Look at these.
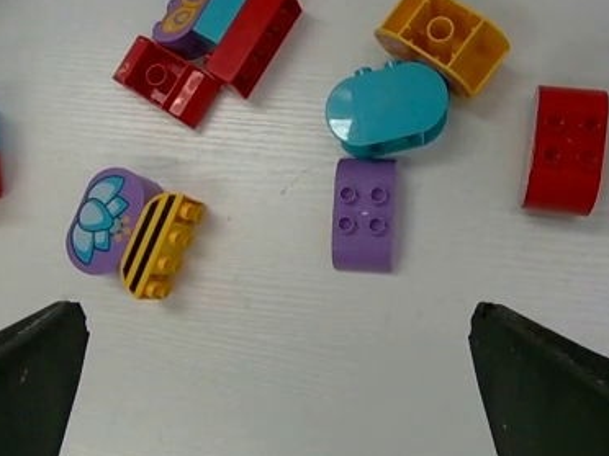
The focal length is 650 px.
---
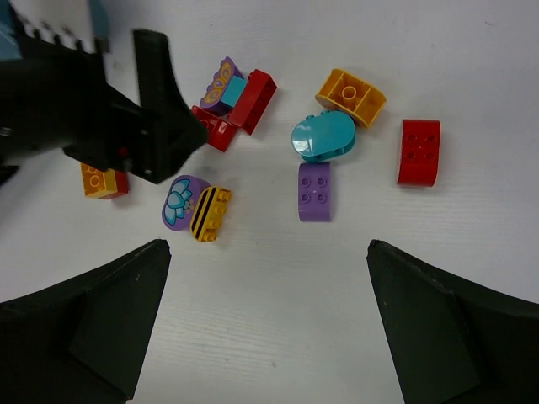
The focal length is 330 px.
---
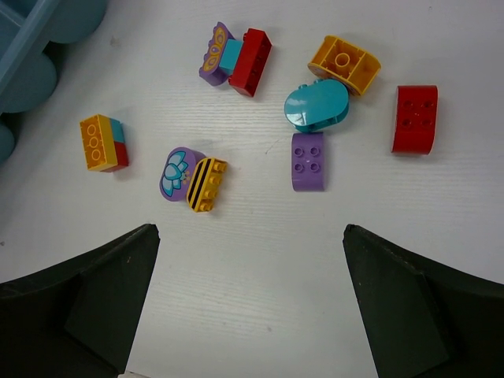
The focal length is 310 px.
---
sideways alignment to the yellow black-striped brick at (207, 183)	46 mm to the left.
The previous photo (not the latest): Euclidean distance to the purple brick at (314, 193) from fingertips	193 mm.
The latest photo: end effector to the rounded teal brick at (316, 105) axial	175 mm.
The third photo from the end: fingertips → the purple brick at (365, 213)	197 mm.
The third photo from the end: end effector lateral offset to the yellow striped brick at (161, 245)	63 mm to the left.
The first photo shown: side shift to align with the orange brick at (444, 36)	85 mm to the right.
